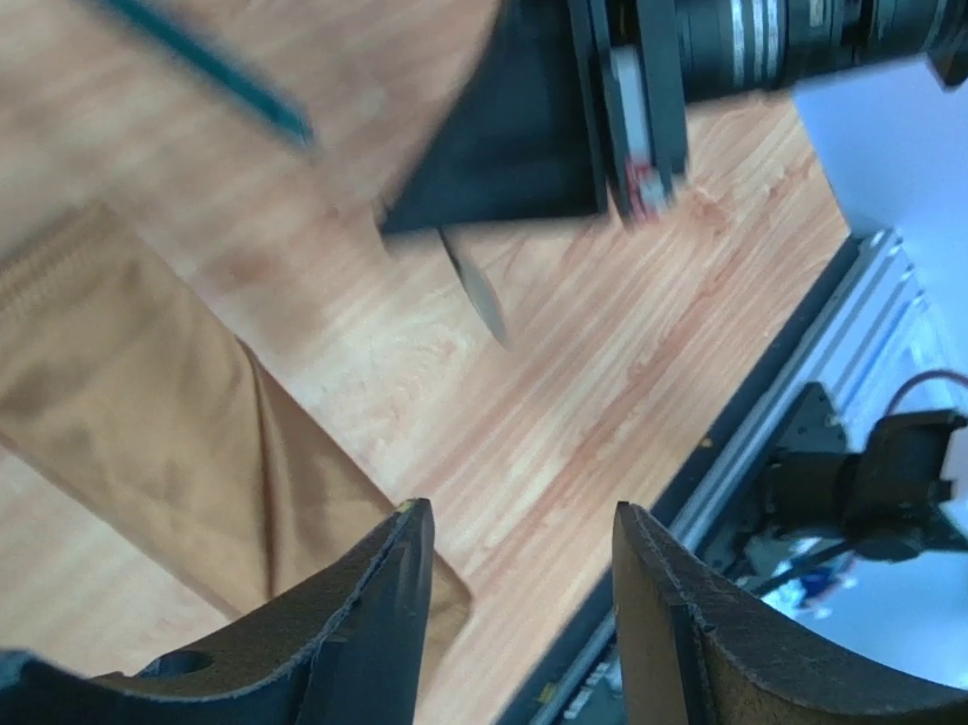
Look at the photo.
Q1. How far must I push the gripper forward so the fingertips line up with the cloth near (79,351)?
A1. 13 cm more.

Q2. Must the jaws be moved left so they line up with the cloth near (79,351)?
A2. yes

